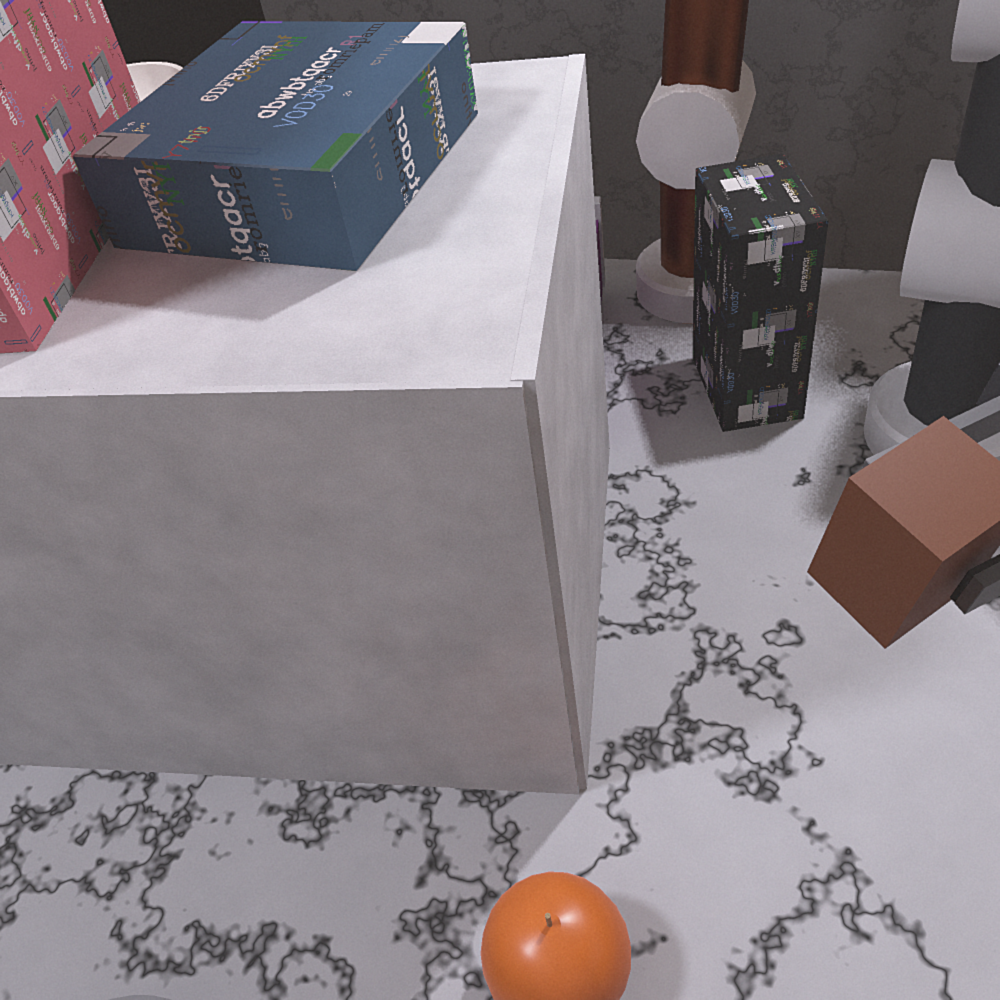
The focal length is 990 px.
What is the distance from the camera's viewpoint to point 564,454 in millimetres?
446

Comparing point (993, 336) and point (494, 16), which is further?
point (494, 16)

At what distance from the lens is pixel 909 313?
826 mm

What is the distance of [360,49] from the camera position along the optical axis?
0.468m

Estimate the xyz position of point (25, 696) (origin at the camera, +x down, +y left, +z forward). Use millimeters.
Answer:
(111, 267, 556)

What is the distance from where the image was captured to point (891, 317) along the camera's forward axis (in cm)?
82.5

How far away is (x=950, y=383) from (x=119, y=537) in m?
0.518

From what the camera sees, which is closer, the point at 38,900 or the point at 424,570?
the point at 424,570

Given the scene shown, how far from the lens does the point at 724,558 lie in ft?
2.187

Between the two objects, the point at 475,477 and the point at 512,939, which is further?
the point at 512,939

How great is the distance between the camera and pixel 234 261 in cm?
43.6

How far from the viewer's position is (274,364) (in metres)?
0.378

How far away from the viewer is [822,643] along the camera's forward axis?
2.001 ft

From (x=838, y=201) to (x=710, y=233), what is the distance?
16.52 inches

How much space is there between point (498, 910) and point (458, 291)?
0.285 metres

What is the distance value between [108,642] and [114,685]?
42 millimetres

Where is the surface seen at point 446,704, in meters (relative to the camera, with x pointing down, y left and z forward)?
(0.105, 0.028, 0.508)
